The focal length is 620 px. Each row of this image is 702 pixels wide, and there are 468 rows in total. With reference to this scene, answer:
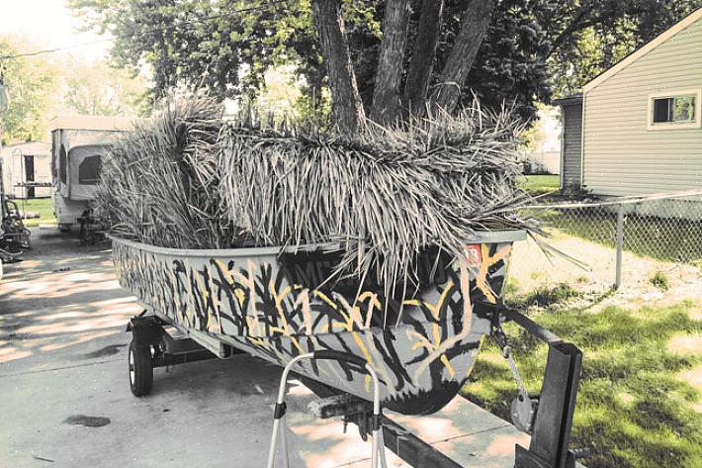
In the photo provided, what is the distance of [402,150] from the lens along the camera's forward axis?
3.20 meters

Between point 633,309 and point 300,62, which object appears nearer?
point 633,309

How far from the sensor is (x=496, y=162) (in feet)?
10.3

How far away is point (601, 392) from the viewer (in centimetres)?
489

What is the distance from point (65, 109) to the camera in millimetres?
69188

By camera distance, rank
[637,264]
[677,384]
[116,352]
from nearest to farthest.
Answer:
[677,384] → [116,352] → [637,264]

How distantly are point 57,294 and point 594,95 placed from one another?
1534 centimetres

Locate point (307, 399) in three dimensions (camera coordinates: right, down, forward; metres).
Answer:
(-0.37, 1.39, 5.20)

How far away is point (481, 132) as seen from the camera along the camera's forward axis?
10.9 ft

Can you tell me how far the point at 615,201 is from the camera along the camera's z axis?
23.7ft

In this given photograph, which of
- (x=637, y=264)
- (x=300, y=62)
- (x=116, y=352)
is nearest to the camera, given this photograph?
(x=116, y=352)

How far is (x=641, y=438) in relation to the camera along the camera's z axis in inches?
161

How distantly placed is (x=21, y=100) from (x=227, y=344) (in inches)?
2302

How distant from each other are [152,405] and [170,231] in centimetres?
169

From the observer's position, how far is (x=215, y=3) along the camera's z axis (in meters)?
14.5

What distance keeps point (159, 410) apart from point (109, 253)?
9.95 meters

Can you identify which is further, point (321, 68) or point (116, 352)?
point (321, 68)

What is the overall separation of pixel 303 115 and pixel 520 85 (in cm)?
1362

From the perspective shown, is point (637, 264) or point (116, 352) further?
point (637, 264)

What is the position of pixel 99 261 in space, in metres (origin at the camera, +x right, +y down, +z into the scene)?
(-5.20, 0.57, 12.77)

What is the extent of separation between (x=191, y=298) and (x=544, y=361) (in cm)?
331

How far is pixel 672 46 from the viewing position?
50.2 ft

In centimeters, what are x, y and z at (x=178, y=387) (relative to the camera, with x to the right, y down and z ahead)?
(-154, 137, 550)
